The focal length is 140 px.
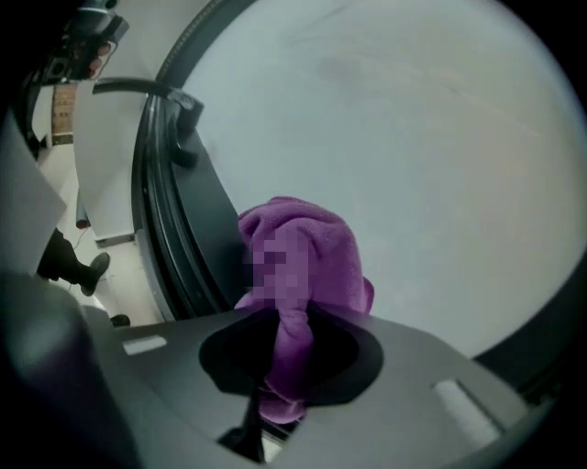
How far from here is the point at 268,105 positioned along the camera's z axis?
5.04 inches
